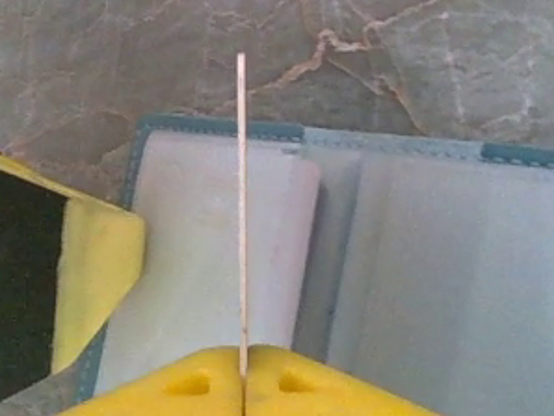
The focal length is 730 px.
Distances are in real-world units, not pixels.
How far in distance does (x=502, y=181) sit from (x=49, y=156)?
145 mm

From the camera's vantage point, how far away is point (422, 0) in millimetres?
147

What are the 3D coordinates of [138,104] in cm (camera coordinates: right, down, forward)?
(-3.9, -2.9, 20.1)

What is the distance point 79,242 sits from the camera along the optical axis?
14.6cm

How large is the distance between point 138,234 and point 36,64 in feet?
0.324

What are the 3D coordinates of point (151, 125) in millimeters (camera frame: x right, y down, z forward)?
(-34, -23, 195)

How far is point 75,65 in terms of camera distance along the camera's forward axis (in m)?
0.222

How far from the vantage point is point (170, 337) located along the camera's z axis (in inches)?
6.68

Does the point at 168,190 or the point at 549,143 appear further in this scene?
the point at 168,190

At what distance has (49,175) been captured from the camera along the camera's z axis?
22.4cm

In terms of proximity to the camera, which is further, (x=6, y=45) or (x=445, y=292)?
(x=6, y=45)

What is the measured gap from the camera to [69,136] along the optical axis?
21.9cm

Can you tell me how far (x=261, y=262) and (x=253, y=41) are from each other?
0.188 ft

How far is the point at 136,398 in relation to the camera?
7.9 centimetres

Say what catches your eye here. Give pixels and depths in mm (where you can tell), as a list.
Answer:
- thin brownish-orange plastic card (242, 208)
- open flat teal-blue card holder (538, 285): 129 mm

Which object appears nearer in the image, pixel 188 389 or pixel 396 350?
pixel 188 389

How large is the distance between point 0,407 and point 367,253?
0.137 meters

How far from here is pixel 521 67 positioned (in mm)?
133
